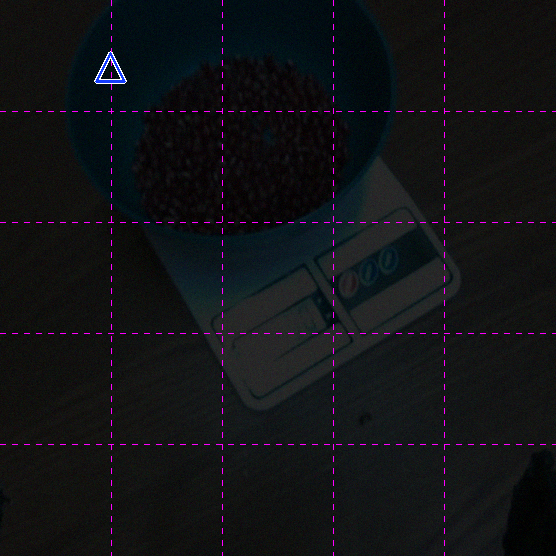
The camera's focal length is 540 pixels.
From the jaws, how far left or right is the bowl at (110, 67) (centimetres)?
Left by 8.5 cm.
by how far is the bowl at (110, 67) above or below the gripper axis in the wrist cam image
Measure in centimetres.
Up by 5.7 cm.
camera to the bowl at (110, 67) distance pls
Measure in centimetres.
29.9 cm.
